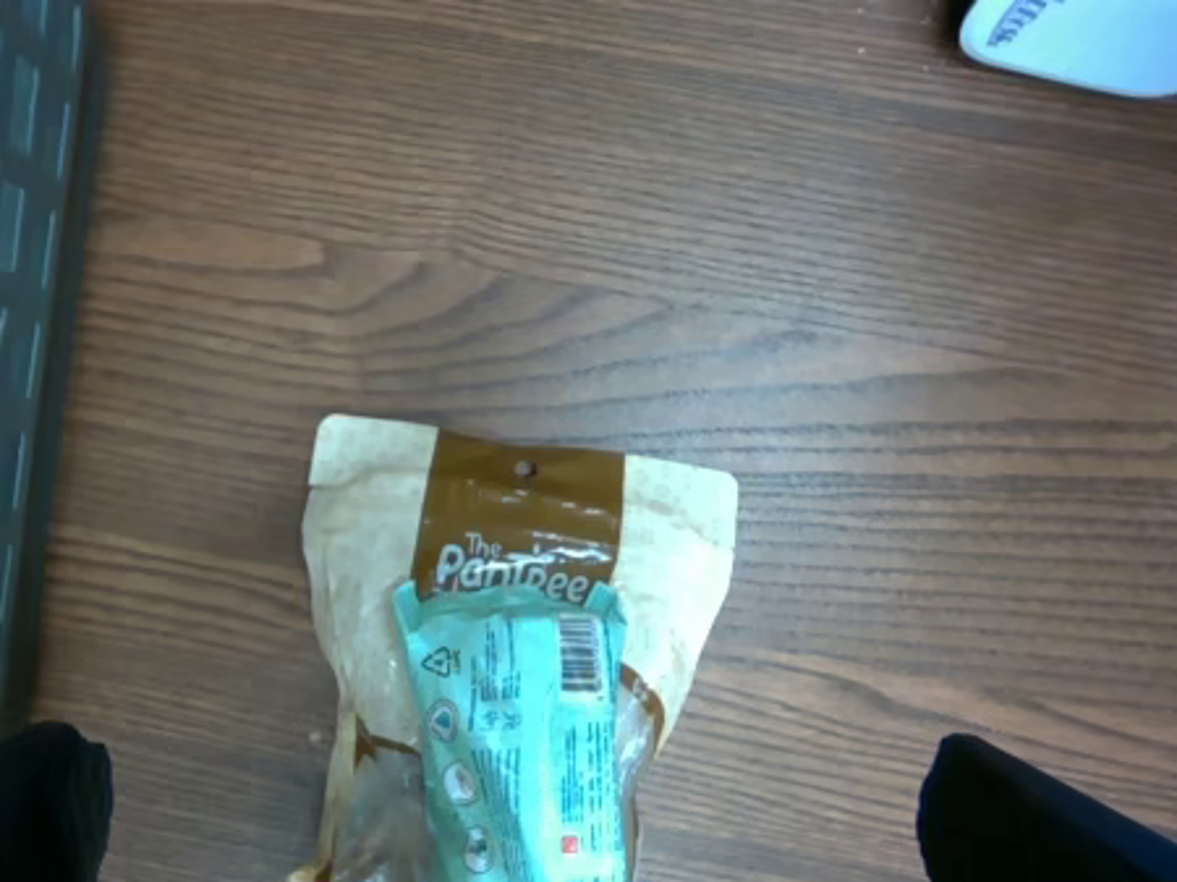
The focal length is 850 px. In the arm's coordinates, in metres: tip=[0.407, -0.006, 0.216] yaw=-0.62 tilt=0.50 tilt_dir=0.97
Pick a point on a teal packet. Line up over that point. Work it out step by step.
Teal packet: at (511, 650)
Where the gripper would land: (505, 599)
Gap right in the picture ~ 0.002 m
Gap up in the picture ~ -0.015 m
Picture right, in the arm's axes = (cos(yaw), sin(yaw)) = (cos(-0.62), sin(-0.62)) = (0.814, -0.581)
Picture up, in the arm's axes = (-sin(yaw), cos(yaw)) = (0.581, 0.814)
Move = gap right * picture right + gap up * picture up = 0.002 * (0.814, -0.581) + (-0.015) * (0.581, 0.814) = (-0.007, -0.013) m
New position = tip + move = (0.407, -0.006) + (-0.007, -0.013) = (0.400, -0.019) m
Distance to move = sqrt((-0.007)**2 + (-0.013)**2) = 0.015 m
Lined up before the move (within 0.02 m)? 0.015 < 0.02, so yes
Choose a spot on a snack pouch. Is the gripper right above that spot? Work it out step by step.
Snack pouch: at (534, 537)
Where the gripper would land: (505, 599)
Gap right in the picture ~ 0.009 m
Gap up in the picture ~ 0.020 m
Picture right, in the arm's axes = (cos(yaw), sin(yaw)) = (cos(-0.62), sin(-0.62)) = (0.814, -0.581)
Picture up, in the arm's axes = (-sin(yaw), cos(yaw)) = (0.581, 0.814)
Move = gap right * picture right + gap up * picture up = 0.009 * (0.814, -0.581) + 0.020 * (0.581, 0.814) = (0.019, 0.011) m
New position = tip + move = (0.407, -0.006) + (0.019, 0.011) = (0.426, 0.005) m
Distance to move = sqrt(0.019**2 + 0.011**2) = 0.022 m
Lined up (within 0.02 m)? 0.022 >= 0.02, so no
